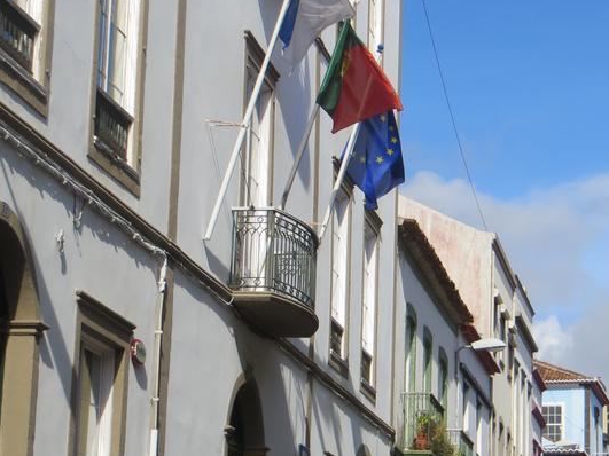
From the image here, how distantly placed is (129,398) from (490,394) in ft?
95.0

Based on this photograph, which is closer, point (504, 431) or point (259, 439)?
point (259, 439)

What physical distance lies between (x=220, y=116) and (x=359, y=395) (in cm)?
809

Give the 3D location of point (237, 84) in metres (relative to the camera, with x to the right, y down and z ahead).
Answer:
(-0.75, -1.63, 18.63)

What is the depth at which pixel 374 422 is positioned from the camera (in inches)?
1017

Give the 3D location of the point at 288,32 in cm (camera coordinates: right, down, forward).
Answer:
(-18, -223, 1871)

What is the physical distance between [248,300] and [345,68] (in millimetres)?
3600

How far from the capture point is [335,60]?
19.7 meters

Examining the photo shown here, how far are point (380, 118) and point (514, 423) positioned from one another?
92.8 feet

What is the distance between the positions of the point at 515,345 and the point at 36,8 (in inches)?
1499

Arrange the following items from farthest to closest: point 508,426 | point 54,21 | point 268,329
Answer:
1. point 508,426
2. point 268,329
3. point 54,21

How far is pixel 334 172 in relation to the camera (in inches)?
920

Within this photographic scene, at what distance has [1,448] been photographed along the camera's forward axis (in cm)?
1276

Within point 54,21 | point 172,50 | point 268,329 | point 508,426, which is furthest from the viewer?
point 508,426

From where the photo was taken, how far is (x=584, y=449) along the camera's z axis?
75141 mm

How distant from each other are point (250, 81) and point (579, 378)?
59.1 metres

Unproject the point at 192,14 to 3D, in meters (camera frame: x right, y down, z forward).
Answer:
(-1.17, -2.22, 17.09)

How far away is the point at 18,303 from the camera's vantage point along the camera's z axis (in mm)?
12961

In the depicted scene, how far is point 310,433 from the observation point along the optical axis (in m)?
21.7

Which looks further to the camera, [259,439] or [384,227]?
[384,227]

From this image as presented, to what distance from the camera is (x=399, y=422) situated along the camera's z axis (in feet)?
94.6

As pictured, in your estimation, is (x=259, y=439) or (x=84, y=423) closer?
(x=84, y=423)

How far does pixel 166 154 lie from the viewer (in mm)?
16301
